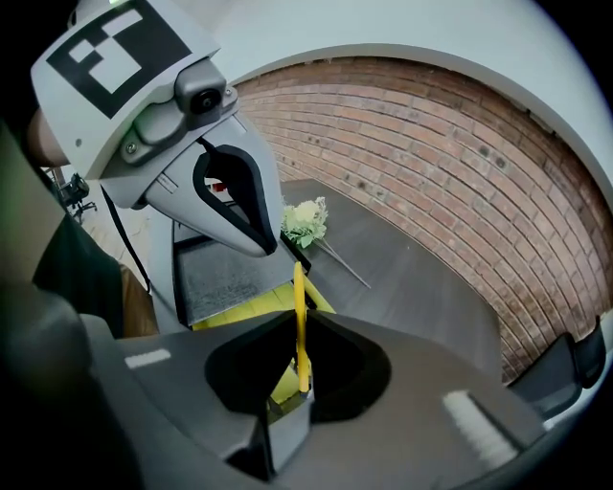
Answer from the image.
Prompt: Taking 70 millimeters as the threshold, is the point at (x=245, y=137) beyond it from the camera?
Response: yes

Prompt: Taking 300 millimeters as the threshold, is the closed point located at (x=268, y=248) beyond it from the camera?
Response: no

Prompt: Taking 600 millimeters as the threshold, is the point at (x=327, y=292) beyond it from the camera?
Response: no

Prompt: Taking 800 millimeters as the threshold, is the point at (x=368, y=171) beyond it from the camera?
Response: no

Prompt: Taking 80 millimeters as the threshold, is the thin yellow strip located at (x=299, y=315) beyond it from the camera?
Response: yes

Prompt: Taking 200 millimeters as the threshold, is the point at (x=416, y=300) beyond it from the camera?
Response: yes

